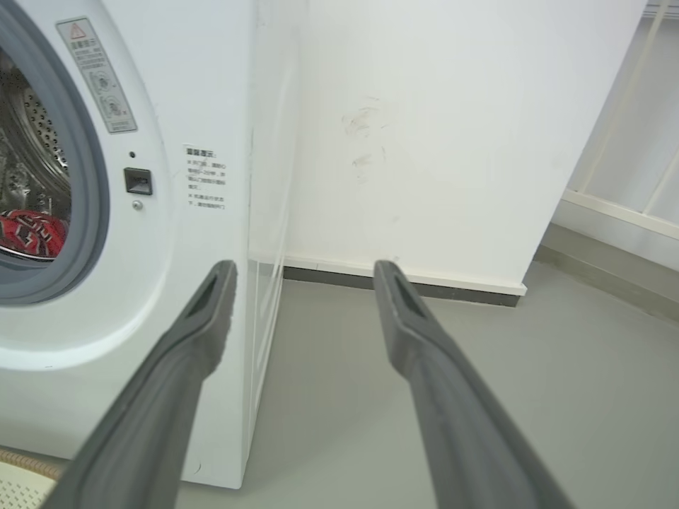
The railing at (661, 177) sits 126 cm from the camera.
The white wall at (428, 127) sits 85 cm from the camera.
Pixel (151, 292) sits 33 cm from the camera.
Pixel (482, 110) sits 84 cm from the camera.
Pixel (646, 215) sits 130 cm from the camera.
Pixel (211, 177) sits 27 cm from the camera.
From the lens, pixel (96, 234) is about 31 cm away.
The depth of pixel (308, 91) is 81 cm.
